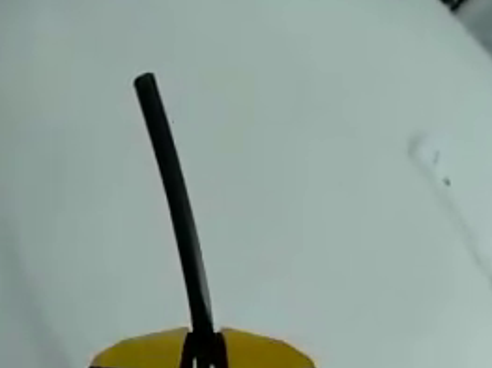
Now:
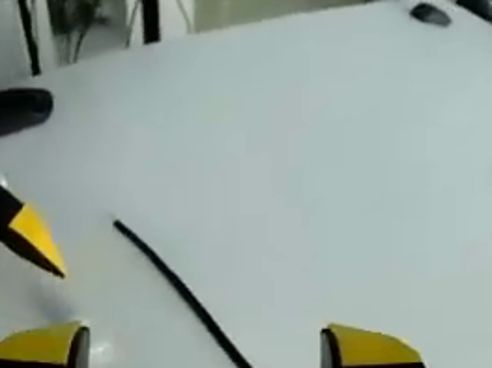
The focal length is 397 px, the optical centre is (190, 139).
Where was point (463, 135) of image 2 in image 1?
[384, 99]
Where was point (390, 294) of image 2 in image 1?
[267, 240]
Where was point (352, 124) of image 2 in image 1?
[270, 56]
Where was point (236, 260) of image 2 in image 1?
[111, 169]
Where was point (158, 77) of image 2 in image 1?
out of view
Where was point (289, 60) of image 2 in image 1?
out of view
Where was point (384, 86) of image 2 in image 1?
[315, 29]
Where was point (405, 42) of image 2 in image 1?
out of view
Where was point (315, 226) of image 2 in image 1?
[202, 151]
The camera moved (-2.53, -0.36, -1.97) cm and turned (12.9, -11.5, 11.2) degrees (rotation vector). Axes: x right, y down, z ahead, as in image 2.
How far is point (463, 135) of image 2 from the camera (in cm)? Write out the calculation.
Match in image 1: (384, 99)
Lens distortion: too large to triangulate
Depth ~ 42.4 cm
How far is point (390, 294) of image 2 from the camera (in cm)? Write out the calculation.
Match in image 1: (267, 240)
Lens distortion: too large to triangulate
Depth ~ 26.9 cm
